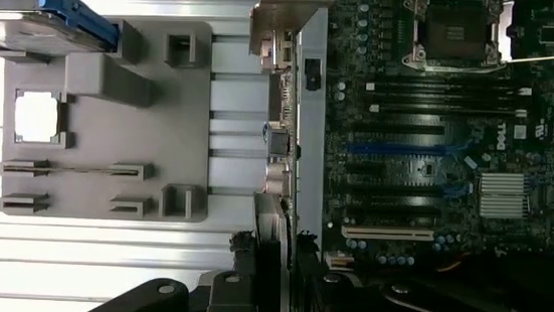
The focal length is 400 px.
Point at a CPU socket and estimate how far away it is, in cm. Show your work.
Location: (455, 30)
Edge pixels: (414, 33), (497, 35)
Size in pixels = √((497 − 414)² + (35 − 33)²) = 83 px
Physical size ≈ 7.8 cm
Distance = focal length × physical size / size in pixels = 400 × 7.8 / 83 = 37.6 cm
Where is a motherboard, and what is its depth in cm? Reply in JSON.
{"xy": [450, 126], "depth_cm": 38.3}
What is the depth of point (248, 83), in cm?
40.6
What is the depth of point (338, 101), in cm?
38.6
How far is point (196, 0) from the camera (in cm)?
40.9
